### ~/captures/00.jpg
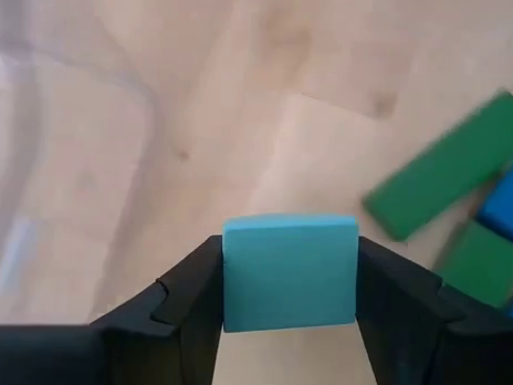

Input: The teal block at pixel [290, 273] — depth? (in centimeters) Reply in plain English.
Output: About 9.2 cm.
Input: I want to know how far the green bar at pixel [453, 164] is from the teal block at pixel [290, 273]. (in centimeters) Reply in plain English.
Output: Around 9.9 cm.
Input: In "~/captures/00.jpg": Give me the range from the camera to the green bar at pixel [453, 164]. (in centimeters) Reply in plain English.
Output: Around 15.0 cm.
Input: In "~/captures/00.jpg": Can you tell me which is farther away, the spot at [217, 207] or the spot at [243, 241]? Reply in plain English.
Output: I think the spot at [217, 207].
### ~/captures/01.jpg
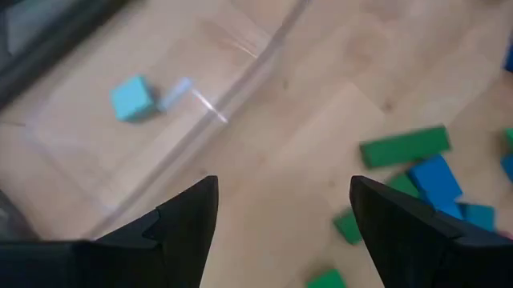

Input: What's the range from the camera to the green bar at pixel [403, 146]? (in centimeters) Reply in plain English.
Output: The camera is 22.8 cm from the green bar at pixel [403, 146].
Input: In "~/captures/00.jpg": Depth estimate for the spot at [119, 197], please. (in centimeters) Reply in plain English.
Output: Maybe 18.0 cm.
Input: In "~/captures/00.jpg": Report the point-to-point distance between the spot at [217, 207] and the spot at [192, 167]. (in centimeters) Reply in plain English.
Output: Somewhere around 2.4 cm.
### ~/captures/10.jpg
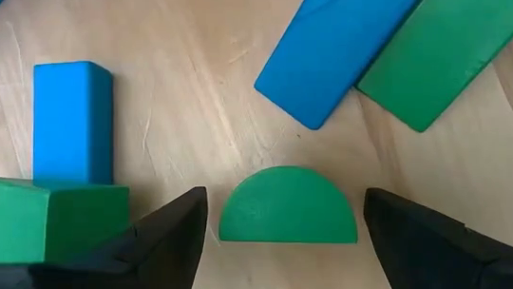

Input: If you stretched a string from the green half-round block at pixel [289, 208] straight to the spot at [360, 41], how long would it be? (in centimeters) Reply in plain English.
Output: About 5.8 cm, straight-line.
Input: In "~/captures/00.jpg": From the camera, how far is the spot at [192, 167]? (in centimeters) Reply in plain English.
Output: The depth is 17.8 cm.
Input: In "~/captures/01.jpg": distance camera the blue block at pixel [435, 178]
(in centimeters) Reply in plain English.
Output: 21.9 cm.
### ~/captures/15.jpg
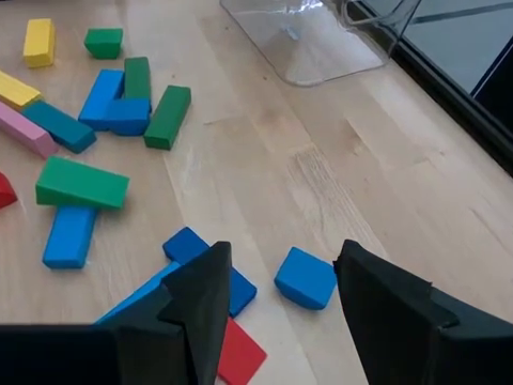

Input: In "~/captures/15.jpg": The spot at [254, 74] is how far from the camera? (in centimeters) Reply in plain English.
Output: Its depth is about 39.5 cm.
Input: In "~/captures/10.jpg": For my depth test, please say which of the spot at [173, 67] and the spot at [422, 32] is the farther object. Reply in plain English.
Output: It's the spot at [173, 67].
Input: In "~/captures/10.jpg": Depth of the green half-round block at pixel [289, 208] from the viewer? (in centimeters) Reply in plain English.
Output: Somewhere near 8.9 cm.
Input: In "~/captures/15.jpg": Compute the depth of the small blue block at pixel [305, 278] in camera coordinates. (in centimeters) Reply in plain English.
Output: The small blue block at pixel [305, 278] sits about 23.4 cm away.
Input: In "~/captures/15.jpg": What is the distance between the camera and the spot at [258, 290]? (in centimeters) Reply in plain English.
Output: It's roughly 24.8 cm from the lens.
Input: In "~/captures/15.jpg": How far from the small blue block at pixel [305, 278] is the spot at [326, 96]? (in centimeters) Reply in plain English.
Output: 22.5 cm or so.
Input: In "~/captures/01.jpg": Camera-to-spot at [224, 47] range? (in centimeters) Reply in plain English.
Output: 25.0 cm or so.
